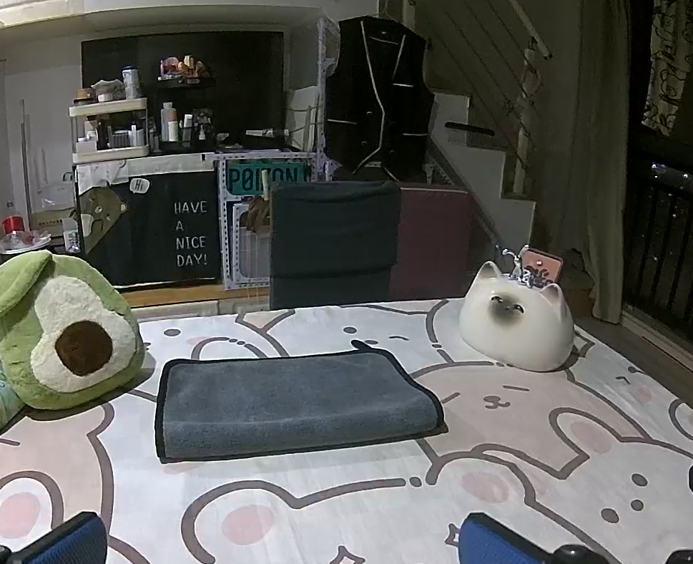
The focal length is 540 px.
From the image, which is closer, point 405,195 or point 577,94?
point 405,195

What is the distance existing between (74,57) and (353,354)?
7.373ft

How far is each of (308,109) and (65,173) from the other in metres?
1.19

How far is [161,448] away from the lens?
0.47 meters

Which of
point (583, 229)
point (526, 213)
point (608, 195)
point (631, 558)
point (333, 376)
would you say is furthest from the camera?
point (583, 229)

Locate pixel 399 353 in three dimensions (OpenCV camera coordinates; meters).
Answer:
(0.073, 0.097, 0.724)

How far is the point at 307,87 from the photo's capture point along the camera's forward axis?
7.526 ft

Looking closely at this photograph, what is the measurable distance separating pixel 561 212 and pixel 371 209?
2.16m

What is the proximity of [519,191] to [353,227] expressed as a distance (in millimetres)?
1505

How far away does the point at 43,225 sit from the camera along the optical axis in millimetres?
2249

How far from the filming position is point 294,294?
149.6cm

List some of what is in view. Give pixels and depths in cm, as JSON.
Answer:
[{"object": "grey towel", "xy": [295, 403], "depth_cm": 56.5}, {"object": "avocado plush", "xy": [62, 331], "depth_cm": 52.6}, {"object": "dark chair", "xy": [333, 243], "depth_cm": 148.7}, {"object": "printed tablecloth", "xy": [284, 501], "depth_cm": 43.6}, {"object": "white cat-shaped ceramic holder", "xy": [515, 329], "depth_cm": 70.0}]

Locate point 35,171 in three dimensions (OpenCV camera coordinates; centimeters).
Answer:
(-145.8, -60.4, 223.7)

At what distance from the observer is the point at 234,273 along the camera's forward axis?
91.07 inches

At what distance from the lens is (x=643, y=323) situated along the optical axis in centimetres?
283.3

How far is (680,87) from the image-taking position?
6.133 ft

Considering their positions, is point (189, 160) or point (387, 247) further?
point (189, 160)

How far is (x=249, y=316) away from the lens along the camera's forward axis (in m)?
0.81
